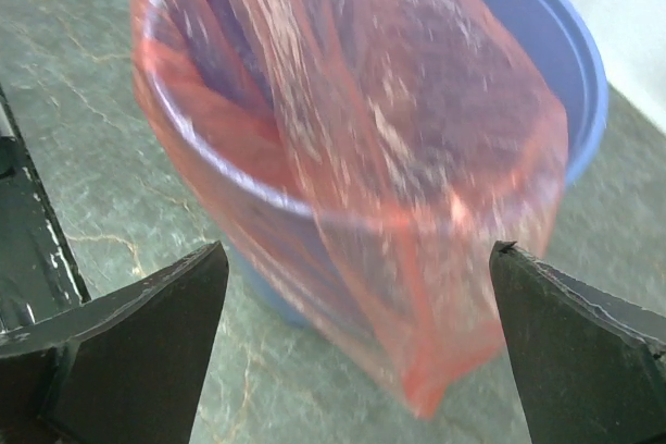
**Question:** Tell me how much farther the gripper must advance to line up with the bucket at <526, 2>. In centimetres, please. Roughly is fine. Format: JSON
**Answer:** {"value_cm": 21}

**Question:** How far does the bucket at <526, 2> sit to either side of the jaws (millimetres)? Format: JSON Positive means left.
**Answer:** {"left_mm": -107}

